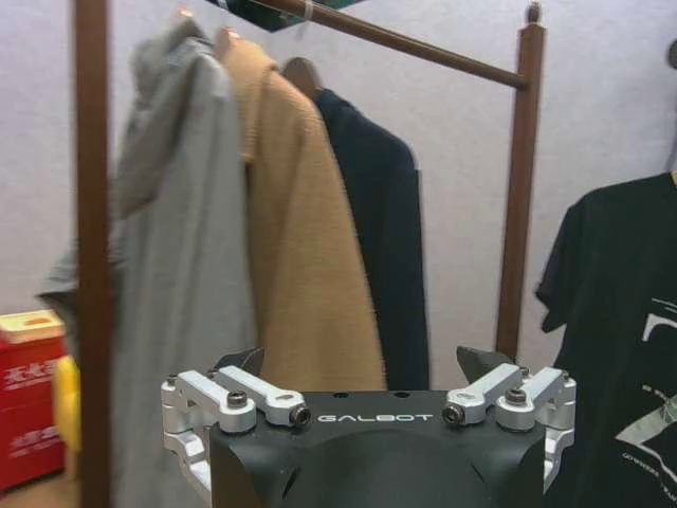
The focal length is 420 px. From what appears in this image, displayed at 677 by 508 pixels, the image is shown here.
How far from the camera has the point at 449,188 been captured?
118.1 cm

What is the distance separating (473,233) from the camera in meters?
1.183
